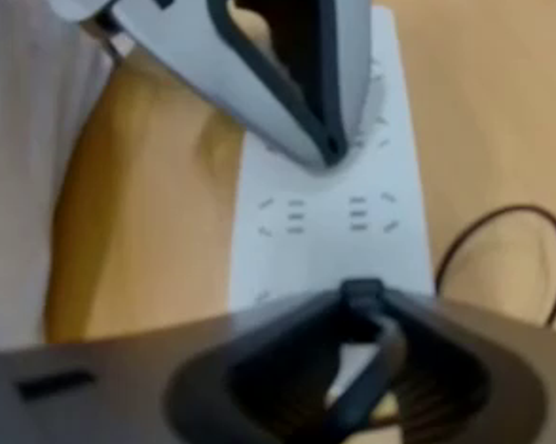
* **the strip near (314, 228) distance from viewpoint:** 13.3 cm.
* **the point at (481, 240) distance from viewpoint:** 13.2 cm.
* **distance between the point at (395, 116) and the point at (528, 147):** 9.8 cm.
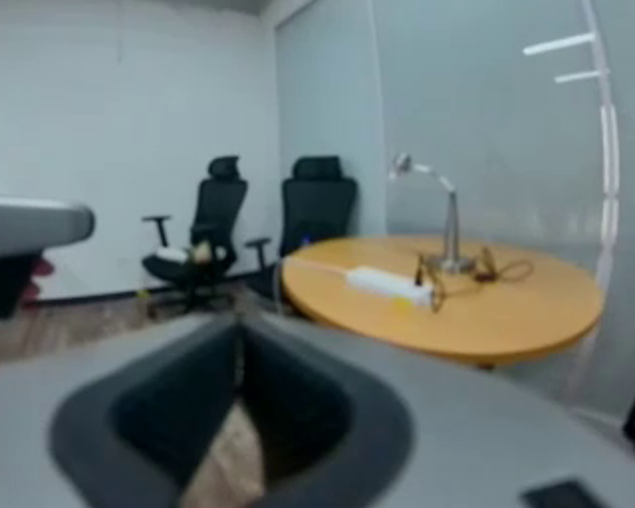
* **the lamp near (453, 241) distance from viewpoint:** 98.1 cm.
* **the point at (147, 318) distance from viewpoint:** 194.9 cm.
* **distance between the point at (243, 239) and the lamp near (453, 241):** 198.5 cm.
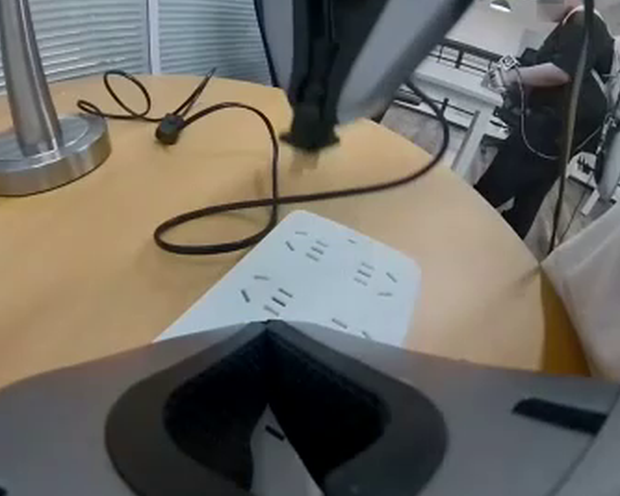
* **the white power strip near (322, 274) distance from viewpoint:** 15.8 cm.
* **the black plug near (312, 132) distance from viewpoint:** 10.9 cm.
* **distance between the point at (91, 210) and the black plug near (312, 132):** 19.0 cm.
